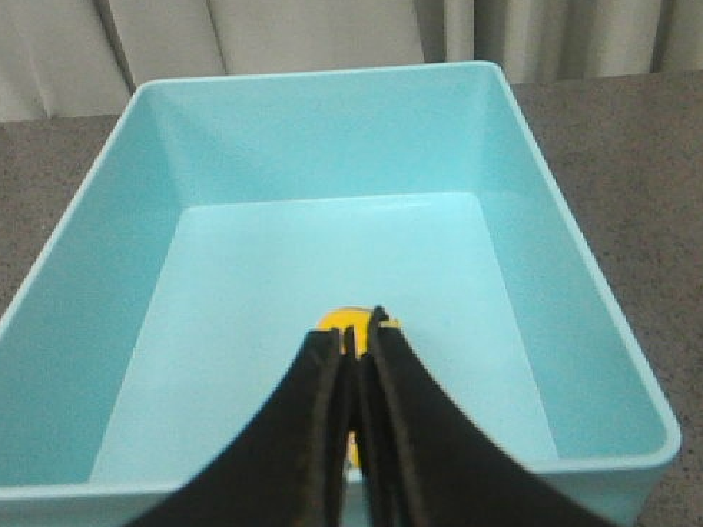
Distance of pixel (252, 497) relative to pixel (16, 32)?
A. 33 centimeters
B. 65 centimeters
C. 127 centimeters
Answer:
B. 65 centimeters
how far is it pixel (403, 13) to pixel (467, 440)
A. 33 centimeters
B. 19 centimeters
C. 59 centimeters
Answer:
C. 59 centimeters
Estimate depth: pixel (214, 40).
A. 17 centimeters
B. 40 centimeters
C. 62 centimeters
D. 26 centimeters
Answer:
C. 62 centimeters
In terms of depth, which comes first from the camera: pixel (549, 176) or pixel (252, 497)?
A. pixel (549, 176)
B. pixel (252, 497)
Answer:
B. pixel (252, 497)
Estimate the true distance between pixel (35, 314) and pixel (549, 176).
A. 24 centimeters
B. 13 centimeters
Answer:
A. 24 centimeters
